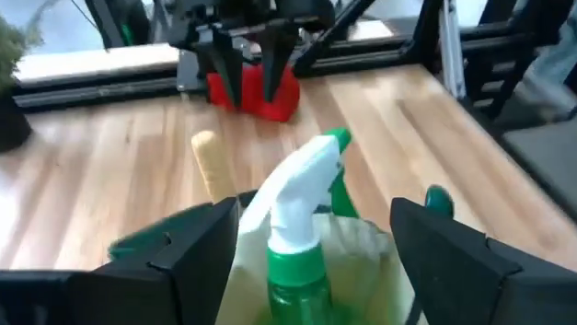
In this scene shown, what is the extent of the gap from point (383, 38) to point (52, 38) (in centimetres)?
313.1

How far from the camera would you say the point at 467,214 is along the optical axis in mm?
332

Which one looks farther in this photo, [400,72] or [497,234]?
[400,72]

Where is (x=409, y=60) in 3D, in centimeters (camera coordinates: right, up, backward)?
(22.4, 18.8, -54.7)

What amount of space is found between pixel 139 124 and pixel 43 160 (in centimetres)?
13.2

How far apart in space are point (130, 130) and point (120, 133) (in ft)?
0.049

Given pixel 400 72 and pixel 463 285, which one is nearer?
pixel 463 285

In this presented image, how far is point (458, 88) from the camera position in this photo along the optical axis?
48.5 centimetres

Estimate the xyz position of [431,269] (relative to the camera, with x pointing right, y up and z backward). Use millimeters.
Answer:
(39, -29, -81)

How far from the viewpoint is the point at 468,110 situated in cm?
45.4

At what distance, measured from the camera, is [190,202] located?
35.6 centimetres

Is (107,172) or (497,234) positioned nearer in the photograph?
(497,234)

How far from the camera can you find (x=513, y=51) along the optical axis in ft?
1.887

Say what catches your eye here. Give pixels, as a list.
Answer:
- green spray bottle [296, 245]
- red glove [260, 92]

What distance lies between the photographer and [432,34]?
512mm

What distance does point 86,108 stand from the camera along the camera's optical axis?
1.599ft

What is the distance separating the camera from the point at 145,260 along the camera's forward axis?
0.063 metres
